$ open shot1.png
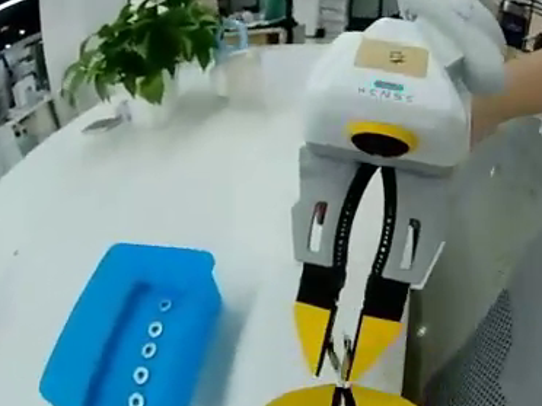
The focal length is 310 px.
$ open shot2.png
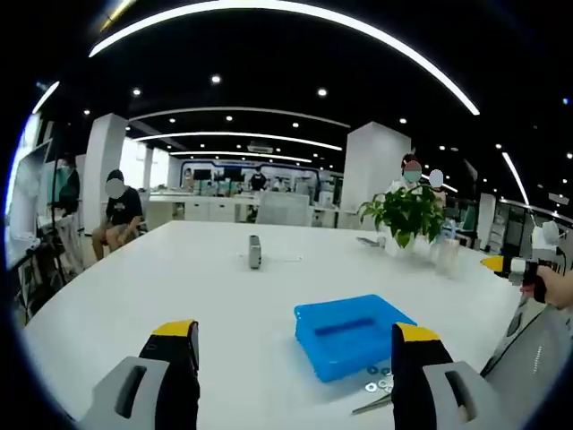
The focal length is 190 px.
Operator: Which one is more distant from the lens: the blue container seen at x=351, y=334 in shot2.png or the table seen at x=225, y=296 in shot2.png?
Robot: The table.
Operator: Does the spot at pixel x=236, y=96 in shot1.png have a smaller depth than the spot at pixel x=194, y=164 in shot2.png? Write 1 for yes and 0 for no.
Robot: 1
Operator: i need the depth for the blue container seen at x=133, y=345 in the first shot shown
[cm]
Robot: 24.2 cm.
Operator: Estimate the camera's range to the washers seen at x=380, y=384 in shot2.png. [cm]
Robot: 17.1 cm.
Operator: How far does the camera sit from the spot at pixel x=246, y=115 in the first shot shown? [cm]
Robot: 65.0 cm.
